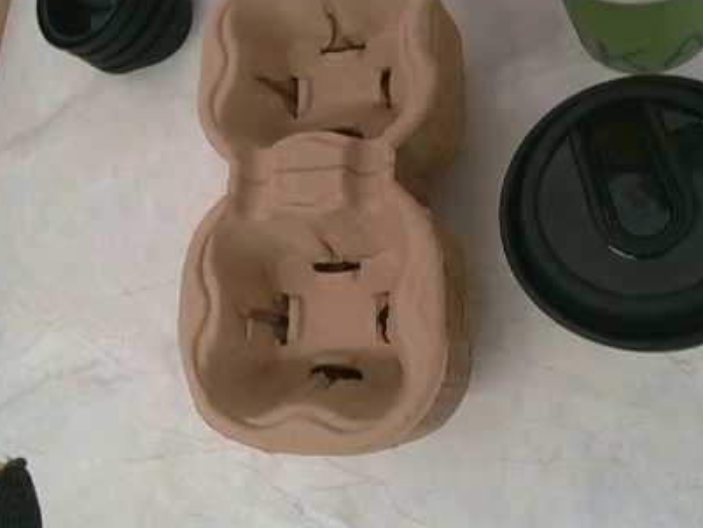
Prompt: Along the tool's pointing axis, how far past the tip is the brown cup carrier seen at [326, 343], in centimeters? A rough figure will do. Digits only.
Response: 18

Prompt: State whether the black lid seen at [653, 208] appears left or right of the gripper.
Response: right

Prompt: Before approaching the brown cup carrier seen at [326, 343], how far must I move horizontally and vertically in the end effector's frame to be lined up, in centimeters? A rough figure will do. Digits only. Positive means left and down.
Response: (2, 10)

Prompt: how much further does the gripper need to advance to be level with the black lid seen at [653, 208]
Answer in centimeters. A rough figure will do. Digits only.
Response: 12

